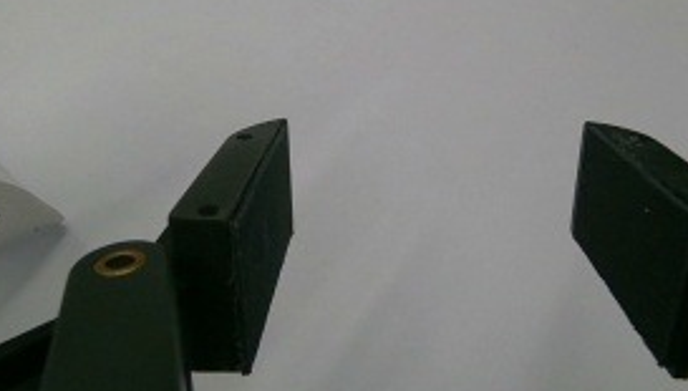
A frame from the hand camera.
> Which is farther out, the spot at [550, 41] or the spot at [273, 147]? Reply in plain English.
The spot at [550, 41].
> The spot at [550, 41] is how far from the spot at [664, 230] in centimetres? Reply in plain English.
They're about 20cm apart.
> Tell me how far into the scene the spot at [449, 261] sits, measured from the camera. (in centimetres) Reply in plain English.
Maybe 19cm.
